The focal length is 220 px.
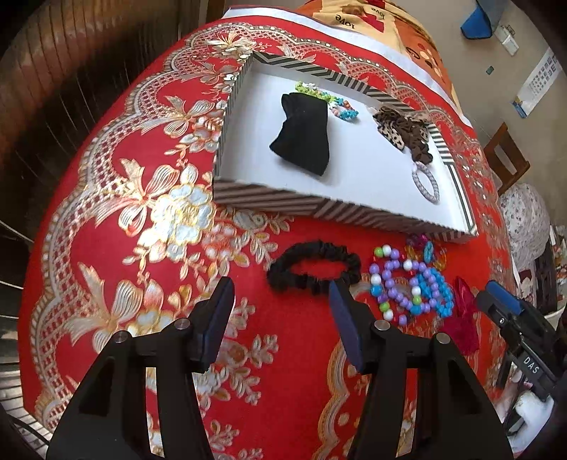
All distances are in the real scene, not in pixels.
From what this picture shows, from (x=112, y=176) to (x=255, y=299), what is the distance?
167 mm

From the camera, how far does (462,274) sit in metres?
0.222

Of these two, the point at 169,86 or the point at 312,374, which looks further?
the point at 169,86

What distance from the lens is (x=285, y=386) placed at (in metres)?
0.132

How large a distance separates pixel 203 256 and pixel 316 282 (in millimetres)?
84

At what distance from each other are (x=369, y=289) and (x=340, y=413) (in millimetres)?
115

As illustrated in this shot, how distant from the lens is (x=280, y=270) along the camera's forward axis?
0.500 ft

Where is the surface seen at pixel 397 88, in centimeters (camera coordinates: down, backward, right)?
(-29.1, -32.4, 23.6)

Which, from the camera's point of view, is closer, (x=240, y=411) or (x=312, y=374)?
(x=240, y=411)

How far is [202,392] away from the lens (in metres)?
0.116

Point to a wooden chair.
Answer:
[506, 159]

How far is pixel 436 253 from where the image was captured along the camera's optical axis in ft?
0.690

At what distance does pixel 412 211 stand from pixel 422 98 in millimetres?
344

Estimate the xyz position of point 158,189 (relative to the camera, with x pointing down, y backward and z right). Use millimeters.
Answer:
(-36, -159, -102)

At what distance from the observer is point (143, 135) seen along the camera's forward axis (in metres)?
0.172

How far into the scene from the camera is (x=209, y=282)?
5.76 inches

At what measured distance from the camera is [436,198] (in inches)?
9.64

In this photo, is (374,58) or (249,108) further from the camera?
(374,58)
